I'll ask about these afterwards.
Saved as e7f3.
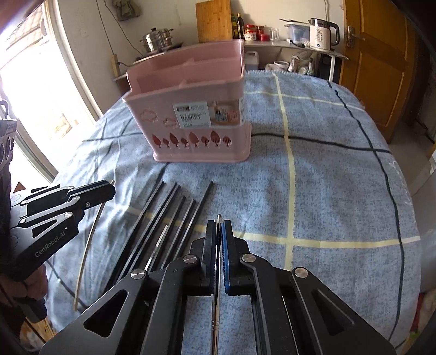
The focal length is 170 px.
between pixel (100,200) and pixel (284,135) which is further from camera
Pixel (284,135)

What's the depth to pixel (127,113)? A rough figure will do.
390 millimeters

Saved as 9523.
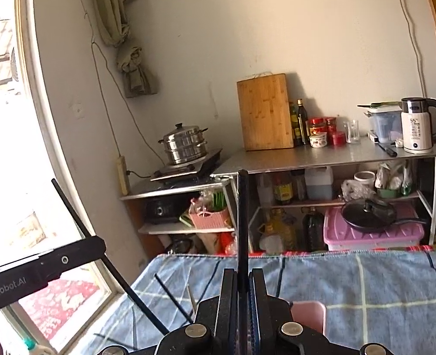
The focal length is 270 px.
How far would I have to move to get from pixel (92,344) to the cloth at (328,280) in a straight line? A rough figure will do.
521 millimeters

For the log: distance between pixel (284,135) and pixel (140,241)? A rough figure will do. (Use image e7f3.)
242 millimeters

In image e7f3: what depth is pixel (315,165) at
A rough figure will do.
189 millimeters

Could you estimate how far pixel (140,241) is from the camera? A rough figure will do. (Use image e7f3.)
170 millimeters

